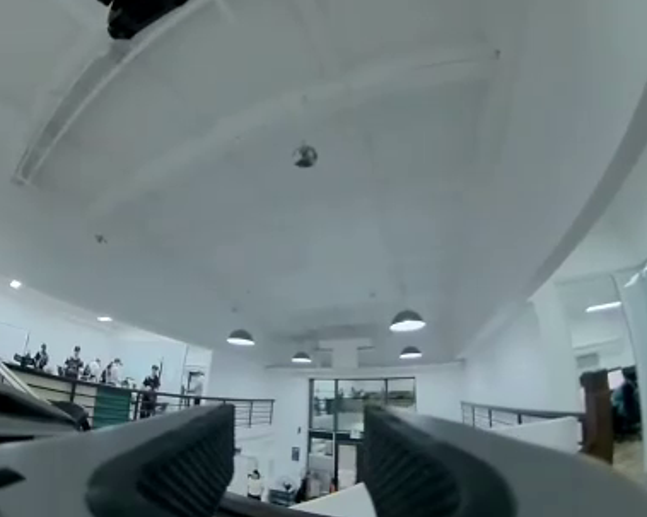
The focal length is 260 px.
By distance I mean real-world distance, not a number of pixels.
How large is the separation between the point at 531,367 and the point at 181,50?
5.030 metres

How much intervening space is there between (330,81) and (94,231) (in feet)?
14.371

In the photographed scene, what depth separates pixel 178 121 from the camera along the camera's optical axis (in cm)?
231.5

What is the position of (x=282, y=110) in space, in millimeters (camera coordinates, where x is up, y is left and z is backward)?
(1420, 368, -2265)

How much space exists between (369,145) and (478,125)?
1.172 metres

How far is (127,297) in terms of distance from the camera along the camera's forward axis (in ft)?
13.056

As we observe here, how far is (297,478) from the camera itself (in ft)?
20.841

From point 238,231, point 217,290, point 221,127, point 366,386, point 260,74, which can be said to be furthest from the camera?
point 366,386

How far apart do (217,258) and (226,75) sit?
3.263 meters

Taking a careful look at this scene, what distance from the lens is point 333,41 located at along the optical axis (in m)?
1.765

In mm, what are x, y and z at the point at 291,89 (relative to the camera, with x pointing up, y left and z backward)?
(1553, 271, -2135)

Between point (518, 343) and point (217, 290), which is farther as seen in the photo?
point (217, 290)

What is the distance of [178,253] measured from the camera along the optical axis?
442.0cm

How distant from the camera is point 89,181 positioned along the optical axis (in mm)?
2821

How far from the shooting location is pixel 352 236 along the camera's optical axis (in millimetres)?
3984

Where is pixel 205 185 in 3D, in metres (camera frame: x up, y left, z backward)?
(0.973, 1.510, -3.090)

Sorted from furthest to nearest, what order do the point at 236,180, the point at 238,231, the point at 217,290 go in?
the point at 217,290 > the point at 238,231 > the point at 236,180

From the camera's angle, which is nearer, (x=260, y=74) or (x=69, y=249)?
(x=260, y=74)

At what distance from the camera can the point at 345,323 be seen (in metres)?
6.637

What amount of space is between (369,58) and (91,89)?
2485 millimetres

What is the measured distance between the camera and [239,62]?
1.874 meters

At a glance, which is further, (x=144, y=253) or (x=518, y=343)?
(x=144, y=253)

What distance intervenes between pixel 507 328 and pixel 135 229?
624.9 cm
